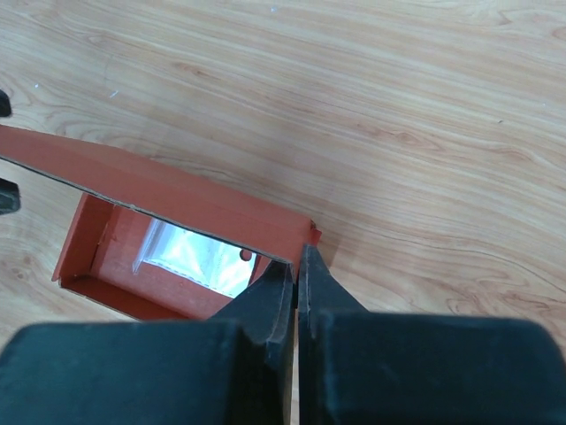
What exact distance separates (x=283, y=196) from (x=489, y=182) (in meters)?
0.122

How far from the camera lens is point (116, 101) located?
0.883ft

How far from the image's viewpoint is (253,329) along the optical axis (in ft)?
0.238

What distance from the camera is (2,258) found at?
0.878 ft

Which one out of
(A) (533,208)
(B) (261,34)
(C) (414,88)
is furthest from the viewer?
(B) (261,34)

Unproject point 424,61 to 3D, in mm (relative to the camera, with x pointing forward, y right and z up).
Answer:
(234, 89, 95)

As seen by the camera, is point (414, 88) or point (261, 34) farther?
point (261, 34)

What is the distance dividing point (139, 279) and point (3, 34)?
22.7 centimetres

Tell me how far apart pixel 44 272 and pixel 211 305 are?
0.125m

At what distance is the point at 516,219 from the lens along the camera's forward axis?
0.693 feet

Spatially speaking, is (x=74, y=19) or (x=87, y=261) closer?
(x=87, y=261)

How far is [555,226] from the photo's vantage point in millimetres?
207

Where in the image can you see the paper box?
[146, 189]

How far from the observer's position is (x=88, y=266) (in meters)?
0.236

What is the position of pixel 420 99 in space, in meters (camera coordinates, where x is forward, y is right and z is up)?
(0.231, 0.085, 0.070)

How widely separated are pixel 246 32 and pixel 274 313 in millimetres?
229

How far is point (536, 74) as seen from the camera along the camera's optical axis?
220 mm

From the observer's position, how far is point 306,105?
24.3 centimetres
